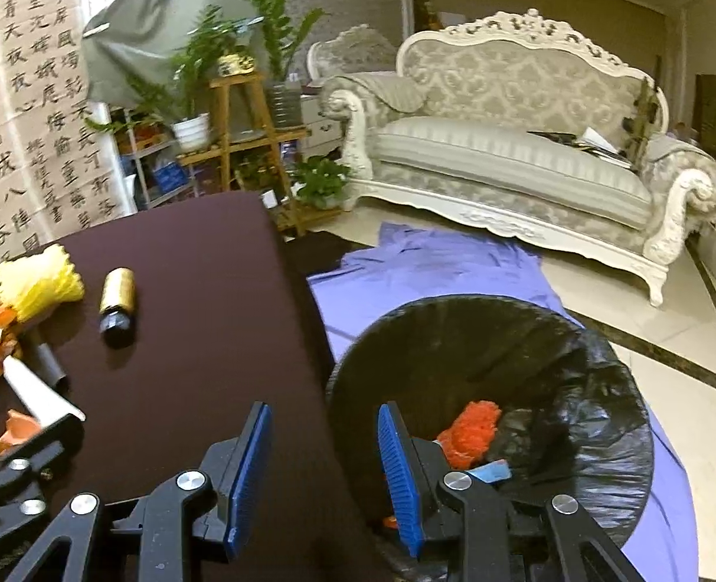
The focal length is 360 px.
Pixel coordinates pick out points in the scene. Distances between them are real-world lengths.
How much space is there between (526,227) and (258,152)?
3.820 feet

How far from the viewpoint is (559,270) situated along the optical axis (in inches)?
54.57

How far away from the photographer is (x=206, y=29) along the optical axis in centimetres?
101.0

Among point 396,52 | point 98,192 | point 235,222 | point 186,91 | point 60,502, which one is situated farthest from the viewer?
point 396,52

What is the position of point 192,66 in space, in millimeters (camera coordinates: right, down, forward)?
(-588, -857, 1071)

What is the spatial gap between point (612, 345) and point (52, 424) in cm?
138.9

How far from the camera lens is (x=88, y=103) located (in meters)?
0.850

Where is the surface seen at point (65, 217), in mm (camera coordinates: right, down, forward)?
(-963, -275, 910)

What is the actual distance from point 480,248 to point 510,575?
155.3 cm

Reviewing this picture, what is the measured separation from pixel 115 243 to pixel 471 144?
1385mm

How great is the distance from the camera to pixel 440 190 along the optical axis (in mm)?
1543

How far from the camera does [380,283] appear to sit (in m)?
1.317

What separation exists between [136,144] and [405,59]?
1.630m

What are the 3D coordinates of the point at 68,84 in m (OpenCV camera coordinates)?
(-0.904, -0.710, 0.752)

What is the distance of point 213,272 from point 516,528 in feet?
0.828

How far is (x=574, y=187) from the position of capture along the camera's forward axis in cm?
119.3

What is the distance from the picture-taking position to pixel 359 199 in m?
1.883

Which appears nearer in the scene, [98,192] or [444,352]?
[444,352]

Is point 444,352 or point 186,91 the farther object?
point 186,91

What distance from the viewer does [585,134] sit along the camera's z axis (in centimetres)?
147.1

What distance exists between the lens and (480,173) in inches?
54.32

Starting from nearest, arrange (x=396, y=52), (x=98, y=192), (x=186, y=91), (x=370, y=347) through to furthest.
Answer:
(x=370, y=347), (x=98, y=192), (x=186, y=91), (x=396, y=52)

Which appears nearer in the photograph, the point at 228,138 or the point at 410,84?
the point at 228,138
